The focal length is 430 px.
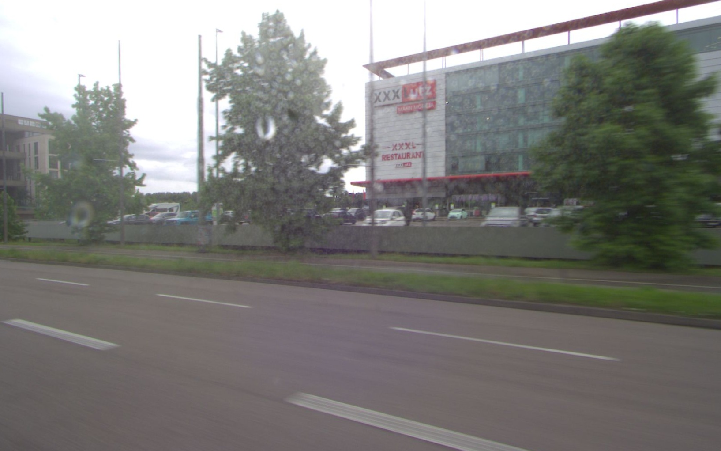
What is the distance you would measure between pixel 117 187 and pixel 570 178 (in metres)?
25.6

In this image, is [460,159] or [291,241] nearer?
[291,241]

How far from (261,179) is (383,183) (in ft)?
191

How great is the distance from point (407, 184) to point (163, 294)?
70.7 meters

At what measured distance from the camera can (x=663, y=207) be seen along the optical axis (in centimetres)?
1286

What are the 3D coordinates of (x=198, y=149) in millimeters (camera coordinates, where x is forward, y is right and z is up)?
(19872, -7545, 3393)

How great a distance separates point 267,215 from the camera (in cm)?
2176

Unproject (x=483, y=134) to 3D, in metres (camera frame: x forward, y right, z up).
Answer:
(72.50, 20.24, 14.38)

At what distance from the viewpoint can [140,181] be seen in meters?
28.4

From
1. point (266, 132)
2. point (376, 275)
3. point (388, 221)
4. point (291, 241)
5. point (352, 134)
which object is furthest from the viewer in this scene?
point (388, 221)

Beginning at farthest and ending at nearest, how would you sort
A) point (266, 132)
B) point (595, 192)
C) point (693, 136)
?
point (266, 132), point (595, 192), point (693, 136)

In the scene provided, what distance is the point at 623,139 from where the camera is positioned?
1074 centimetres

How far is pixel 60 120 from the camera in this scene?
85.5 ft

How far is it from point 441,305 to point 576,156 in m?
7.39

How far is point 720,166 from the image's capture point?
38.2 feet

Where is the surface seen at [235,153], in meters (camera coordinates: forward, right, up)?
(17.92, -5.23, 2.90)

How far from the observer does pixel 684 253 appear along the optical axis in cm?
1118

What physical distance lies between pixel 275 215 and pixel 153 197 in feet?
38.6

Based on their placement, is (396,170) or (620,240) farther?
(396,170)

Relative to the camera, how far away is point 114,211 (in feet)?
87.3

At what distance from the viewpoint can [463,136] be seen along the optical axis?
7426 centimetres

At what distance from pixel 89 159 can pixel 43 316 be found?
22461 millimetres

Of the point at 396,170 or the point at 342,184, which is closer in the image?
the point at 342,184
